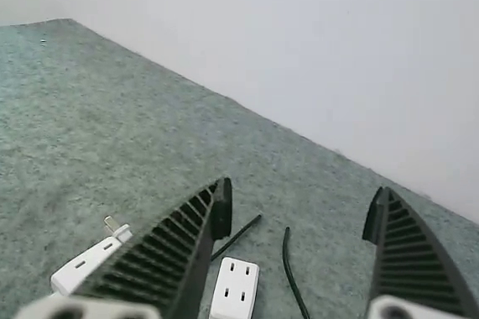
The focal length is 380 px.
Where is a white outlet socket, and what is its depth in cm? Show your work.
Location: (233, 290)
Opposite edges: (215, 289), (255, 296)
Size in pixels = √((255 − 215)² + (296 − 289)²) = 41 px
Real size ≈ 2.9 cm
Distance = focal length × real size / size in pixels = 380 × 2.9 / 41 = 26.9 cm
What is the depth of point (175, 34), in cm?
61.1
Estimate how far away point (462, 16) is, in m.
0.408
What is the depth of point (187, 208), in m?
0.112
